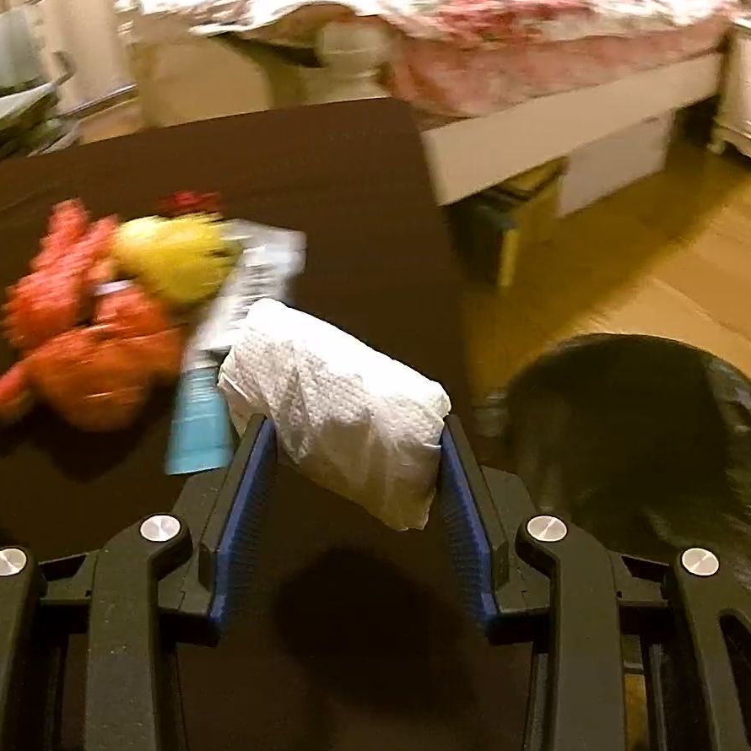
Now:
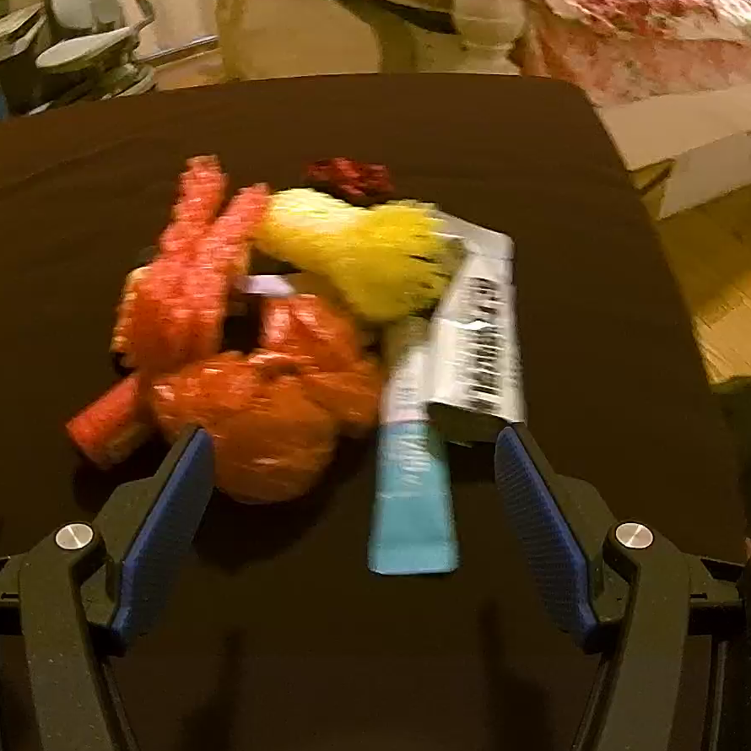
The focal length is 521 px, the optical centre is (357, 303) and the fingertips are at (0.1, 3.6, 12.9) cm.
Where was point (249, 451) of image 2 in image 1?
[82, 390]
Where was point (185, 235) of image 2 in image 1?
[51, 256]
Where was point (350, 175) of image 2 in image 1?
[187, 202]
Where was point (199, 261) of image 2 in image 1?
[59, 271]
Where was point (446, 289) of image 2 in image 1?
[230, 274]
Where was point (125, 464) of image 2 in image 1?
[24, 421]
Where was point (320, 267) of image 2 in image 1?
[140, 267]
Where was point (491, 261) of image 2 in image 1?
[274, 252]
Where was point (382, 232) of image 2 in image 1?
[179, 237]
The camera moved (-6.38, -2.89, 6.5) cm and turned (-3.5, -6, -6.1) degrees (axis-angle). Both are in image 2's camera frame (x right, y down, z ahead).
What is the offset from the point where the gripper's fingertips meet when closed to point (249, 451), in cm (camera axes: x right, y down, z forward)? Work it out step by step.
In image 1: (82, 390)
Lens distortion: significant, but it mostly cancels in the depth
Without the rotation = (82, 390) rotated by (3.5, 6, 6.1) degrees = (144, 329)
Shift in y = 329 - 451 = -122 px
Pixels from centre = 329 - 303 = 26 px
Depth = (focal length · move down - pixels from centre · move ahead) / shift = (521 · (-2.89) - 26 · 6.5) / (-122) = (-1505.69 - 169) / (-122) = -1674.69 / (-122) = 13.7 cm
Right of the camera ≈ -3.0 cm
Down from the camera ≈ 4.1 cm
From the fingertips = (right, down, depth) - fingertips = (-3.0, 4.1, 13.7) - (0.1, 3.6, 12.9) = (-3.1, 0.5, 0.8) cm
Between the fingers? maybe
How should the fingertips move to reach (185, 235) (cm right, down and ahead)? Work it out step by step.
In image 1: (51, 256)
Lens distortion: too large to triangulate
Estimated depth ≈ 17.1 cm
Right of the camera ≈ -5.9 cm
Down from the camera ≈ -2.3 cm
From the fingertips = (right, down, depth) - fingertips = (-5.9, -2.3, 17.1) - (0.1, 3.6, 12.9) = (-6.0, -5.9, 4.2) cm
Between the fingers? no
